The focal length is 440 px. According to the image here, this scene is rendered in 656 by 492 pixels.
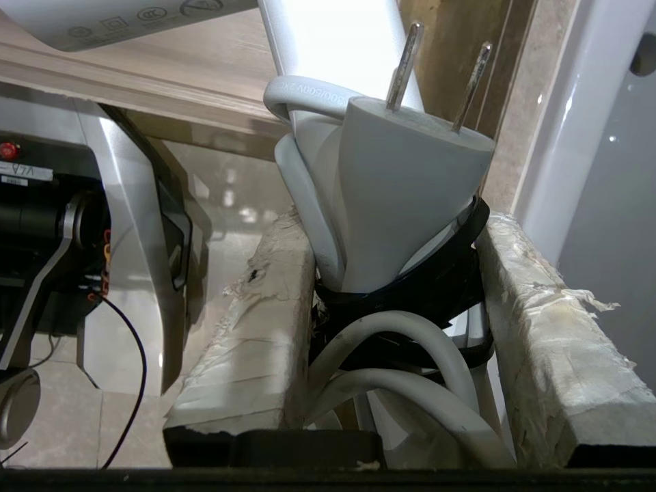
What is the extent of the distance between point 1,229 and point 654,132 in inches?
46.95

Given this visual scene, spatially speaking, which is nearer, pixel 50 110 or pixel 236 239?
pixel 50 110

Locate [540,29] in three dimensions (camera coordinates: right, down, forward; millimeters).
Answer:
(219, -224, 431)

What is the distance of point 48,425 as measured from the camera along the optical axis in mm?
1124

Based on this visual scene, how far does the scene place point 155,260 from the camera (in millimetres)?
816

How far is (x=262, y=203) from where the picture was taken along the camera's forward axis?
1.021m

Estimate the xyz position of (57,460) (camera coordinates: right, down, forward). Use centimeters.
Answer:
(-67.1, 53.3, 112.5)

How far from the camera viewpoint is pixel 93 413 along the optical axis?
1.131m

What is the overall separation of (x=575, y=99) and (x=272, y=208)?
70.9 cm

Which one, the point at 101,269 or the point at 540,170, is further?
the point at 101,269

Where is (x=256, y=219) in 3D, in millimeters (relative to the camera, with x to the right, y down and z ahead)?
(-164, -61, 1032)

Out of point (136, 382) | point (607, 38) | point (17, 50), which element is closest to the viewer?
point (607, 38)

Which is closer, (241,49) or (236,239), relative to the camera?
(241,49)

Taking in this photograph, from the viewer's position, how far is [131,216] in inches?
30.71

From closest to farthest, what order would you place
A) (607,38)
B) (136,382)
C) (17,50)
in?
(607,38) → (17,50) → (136,382)

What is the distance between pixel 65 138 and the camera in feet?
2.424

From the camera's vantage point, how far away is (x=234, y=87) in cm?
72.1

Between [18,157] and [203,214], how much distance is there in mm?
363

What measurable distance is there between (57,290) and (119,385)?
249 mm

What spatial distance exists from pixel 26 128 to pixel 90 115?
0.103 metres

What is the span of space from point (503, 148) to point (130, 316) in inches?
27.85

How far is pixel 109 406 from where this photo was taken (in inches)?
43.78

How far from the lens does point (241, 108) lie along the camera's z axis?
72.6 centimetres
